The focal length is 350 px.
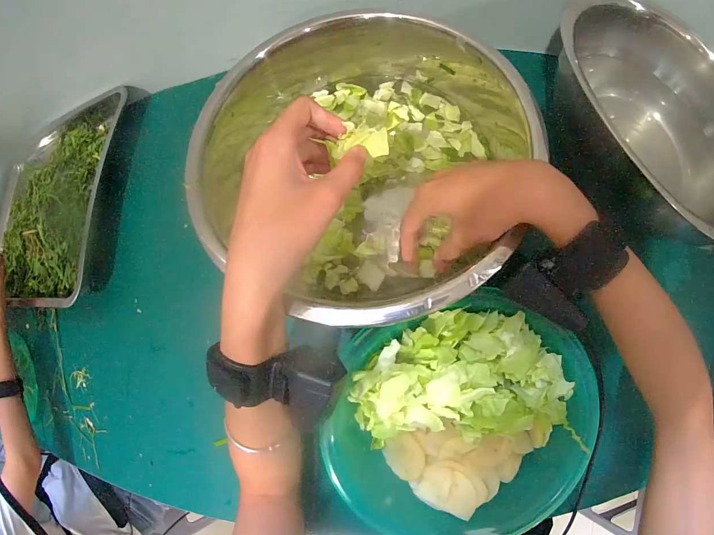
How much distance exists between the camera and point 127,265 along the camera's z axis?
41.6cm

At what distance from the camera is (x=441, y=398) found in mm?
249

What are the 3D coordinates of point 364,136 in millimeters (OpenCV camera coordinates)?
(3, -89, 230)

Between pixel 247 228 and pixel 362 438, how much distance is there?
244 millimetres

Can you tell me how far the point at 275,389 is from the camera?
0.228 metres

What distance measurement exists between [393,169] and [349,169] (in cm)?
14.6

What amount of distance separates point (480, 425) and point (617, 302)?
14.7cm

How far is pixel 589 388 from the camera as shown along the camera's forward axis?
240 mm

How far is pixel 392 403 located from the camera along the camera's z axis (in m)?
0.254

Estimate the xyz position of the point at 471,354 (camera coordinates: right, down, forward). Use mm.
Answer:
(90, 70, 264)

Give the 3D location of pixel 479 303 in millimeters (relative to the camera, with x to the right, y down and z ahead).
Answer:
(96, 28, 263)

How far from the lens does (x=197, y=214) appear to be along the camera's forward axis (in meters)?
0.266

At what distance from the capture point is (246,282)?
195 millimetres

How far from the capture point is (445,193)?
23.8 centimetres

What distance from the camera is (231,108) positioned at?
28.6 cm
